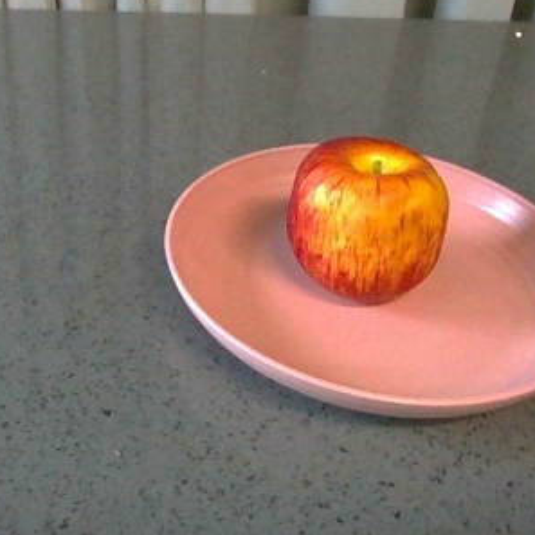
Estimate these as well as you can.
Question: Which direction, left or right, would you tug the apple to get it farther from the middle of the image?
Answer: right

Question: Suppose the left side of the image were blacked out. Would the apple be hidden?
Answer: no

